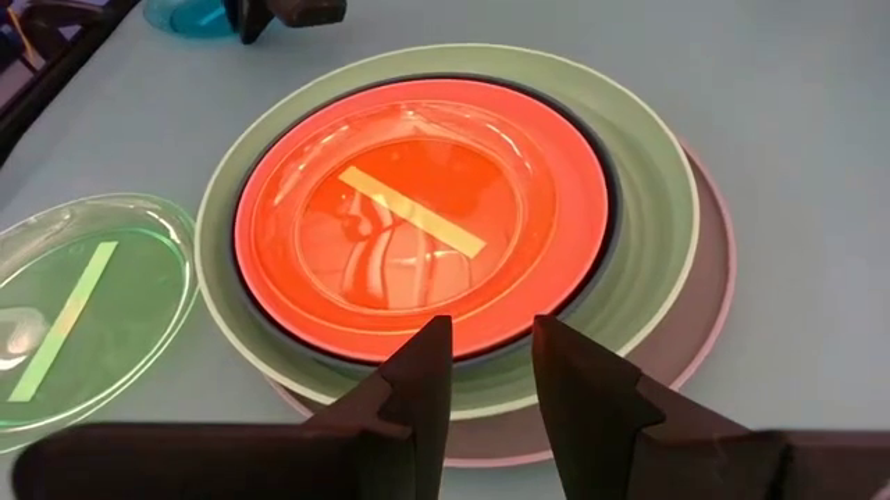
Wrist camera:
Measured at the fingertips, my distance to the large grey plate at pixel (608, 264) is 4.2 inches.
